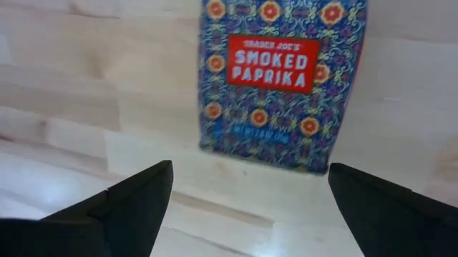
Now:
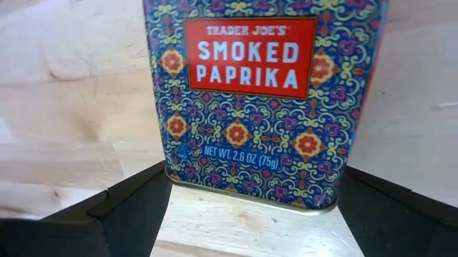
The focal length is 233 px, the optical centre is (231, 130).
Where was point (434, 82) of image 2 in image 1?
[385, 80]
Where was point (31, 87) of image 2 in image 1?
[48, 14]
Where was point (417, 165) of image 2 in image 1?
[361, 142]
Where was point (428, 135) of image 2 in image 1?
[373, 119]
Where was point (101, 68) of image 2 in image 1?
[125, 11]
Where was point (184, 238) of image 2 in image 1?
hidden
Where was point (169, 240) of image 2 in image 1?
hidden
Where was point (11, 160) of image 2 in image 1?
[4, 82]
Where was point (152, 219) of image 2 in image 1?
on the gripper
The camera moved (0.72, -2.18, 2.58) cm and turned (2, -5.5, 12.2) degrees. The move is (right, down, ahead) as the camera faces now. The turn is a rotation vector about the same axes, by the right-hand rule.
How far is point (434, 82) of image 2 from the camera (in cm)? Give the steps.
Same point in image 1: (385, 80)
Lens distortion: small
Corrected for the turn = (385, 80) rotated by (-2, 5.5, -12.2) degrees = (403, 50)
Parallax in y = 50 - 82 = -32 px
Pixels from centre = 50 - 130 = -80 px
Depth = (focal length * move down - pixels from centre * move ahead) / parallax = (233 * (-2.18) - (-80) * 2.58) / (-32) = (-507.94 - (-206.4)) / (-32) = -301.54 / (-32) = 9.4 cm
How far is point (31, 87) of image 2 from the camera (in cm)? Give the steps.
Same point in image 1: (48, 14)
Lens distortion: small
Corrected for the turn = (48, 14) rotated by (-2, 5.5, -12.2) degrees = (66, 67)
Parallax in x = 66 - 31 = 35 px
Pixels from centre = 66 - 231 = -165 px
Depth = (focal length * move right - pixels from centre * move ahead) / parallax = (233 * 0.72 - (-165) * 2.58) / 35 = (167.76 - (-425.7)) / 35 = 593.46 / 35 = 17.0 cm
